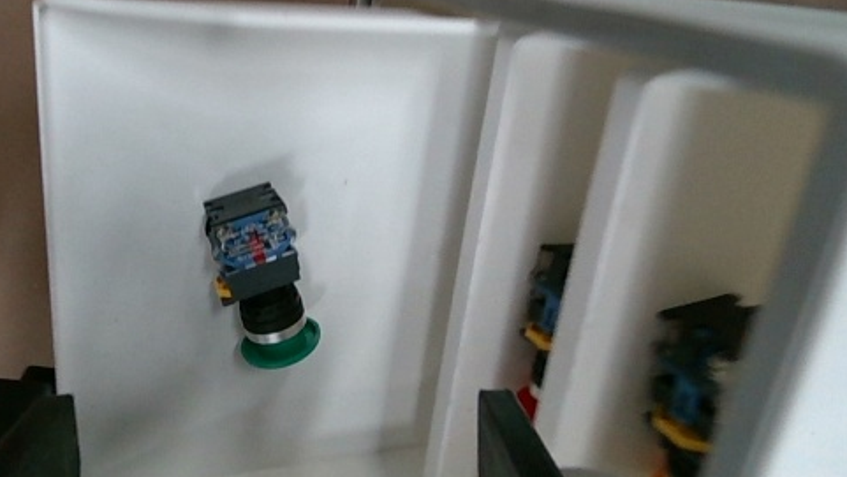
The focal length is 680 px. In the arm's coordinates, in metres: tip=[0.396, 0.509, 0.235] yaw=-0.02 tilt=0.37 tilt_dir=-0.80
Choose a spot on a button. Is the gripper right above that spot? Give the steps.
Button: at (261, 278)
Going straight down, the gripper lands at: (198, 159)
Offset right in the image: about 0.021 m
Offset up in the image: about -0.049 m
Image right, in the arm's axes = (cos(yaw), sin(yaw)) = (cos(-0.02), sin(-0.02)) = (1.000, -0.020)
Image up, in the arm's axes = (-sin(yaw), cos(yaw)) = (0.020, 1.000)
Move = offset right * image right + offset up * image up = 0.021 * (1.000, -0.020) + (-0.049) * (0.020, 1.000) = (0.020, -0.049) m
Target = tip + move = (0.396, 0.509) + (0.020, -0.049) = (0.416, 0.460) m
Distance to move = sqrt(0.020^2 + (-0.049)^2) = 0.053 m
Lined up (within 0.02 m)? 0.053 >= 0.02, so no
